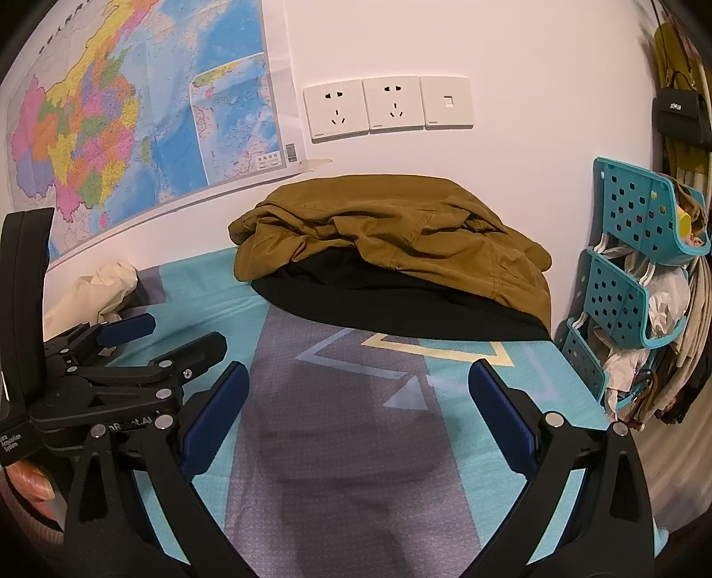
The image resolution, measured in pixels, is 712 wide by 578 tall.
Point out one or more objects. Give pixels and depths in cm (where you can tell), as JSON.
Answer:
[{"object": "black garment", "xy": [400, 302], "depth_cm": 23.3}, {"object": "olive-brown jacket", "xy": [396, 235], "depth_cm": 19.9}, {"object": "cream garment", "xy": [98, 288]}, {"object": "sheet", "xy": [445, 422]}, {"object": "teal tiered basket rack", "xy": [632, 266]}]

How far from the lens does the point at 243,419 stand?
19.5 cm

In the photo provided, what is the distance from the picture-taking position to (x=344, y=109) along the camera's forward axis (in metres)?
0.300

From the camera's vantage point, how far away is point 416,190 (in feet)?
0.686

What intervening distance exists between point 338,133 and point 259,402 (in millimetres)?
340

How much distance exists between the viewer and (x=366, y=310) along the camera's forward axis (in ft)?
0.787

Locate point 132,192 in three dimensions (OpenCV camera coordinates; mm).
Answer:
(-381, -181, 320)

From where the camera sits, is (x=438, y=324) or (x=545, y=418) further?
(x=438, y=324)

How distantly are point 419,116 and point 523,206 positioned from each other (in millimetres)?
252

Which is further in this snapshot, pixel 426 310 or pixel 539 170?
pixel 539 170

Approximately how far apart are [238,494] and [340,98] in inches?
17.24

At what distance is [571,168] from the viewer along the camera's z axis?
14.54 inches

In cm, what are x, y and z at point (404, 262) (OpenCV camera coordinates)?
(3.6, -2.9, 21.0)

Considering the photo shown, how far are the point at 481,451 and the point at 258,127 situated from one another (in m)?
0.438

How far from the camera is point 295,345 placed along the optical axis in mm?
242

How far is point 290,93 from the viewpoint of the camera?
273mm

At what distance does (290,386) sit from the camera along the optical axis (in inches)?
8.46

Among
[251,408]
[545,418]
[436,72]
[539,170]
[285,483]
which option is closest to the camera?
[545,418]
